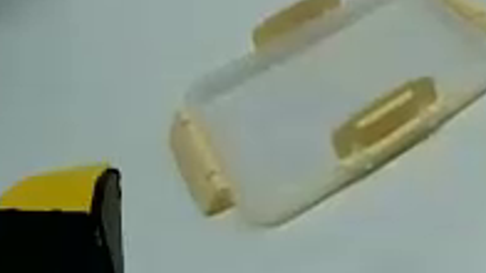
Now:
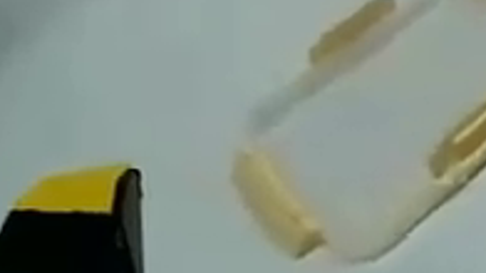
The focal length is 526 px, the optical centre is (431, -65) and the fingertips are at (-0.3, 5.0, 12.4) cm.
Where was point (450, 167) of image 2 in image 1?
[354, 150]
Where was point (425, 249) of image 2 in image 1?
[326, 221]
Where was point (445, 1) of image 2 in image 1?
[397, 3]
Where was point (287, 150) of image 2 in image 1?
[220, 120]
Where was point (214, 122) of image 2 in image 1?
[165, 91]
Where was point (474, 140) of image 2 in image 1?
[381, 128]
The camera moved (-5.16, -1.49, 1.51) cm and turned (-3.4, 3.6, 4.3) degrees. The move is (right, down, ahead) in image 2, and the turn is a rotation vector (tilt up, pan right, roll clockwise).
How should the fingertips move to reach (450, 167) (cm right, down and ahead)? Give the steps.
Match in image 1: (354, 150)
Lens distortion: noticeable, but triangulation still works here
Without the rotation = (354, 150) rotated by (3.4, -3.6, -4.3) degrees = (337, 123)
Shift in x = 337 - 450 = -113 px
Pixels from centre = 337 - 431 = -94 px
Depth = (focal length * move right - pixels from centre * move ahead) / shift = (526 * (-5.16) - (-94) * 1.51) / (-113) = (-2714.16 - (-141.94)) / (-113) = -2572.22 / (-113) = 22.8 cm
Right of the camera ≈ 0.8 cm
Down from the camera ≈ 10.7 cm
Offset = (right, down, depth) - fingertips = (0.8, 10.7, 22.8) - (-0.3, 5.0, 12.4) = (1.1, 5.7, 10.4) cm
Between the fingers? no
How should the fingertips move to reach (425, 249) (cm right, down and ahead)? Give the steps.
Match in image 1: (326, 221)
Lens distortion: too large to triangulate
Estimated depth ≈ 20.9 cm
Right of the camera ≈ -0.3 cm
Down from the camera ≈ 14.3 cm
Offset = (right, down, depth) - fingertips = (-0.3, 14.3, 20.9) - (-0.3, 5.0, 12.4) = (0.0, 9.3, 8.5) cm
Between the fingers? no
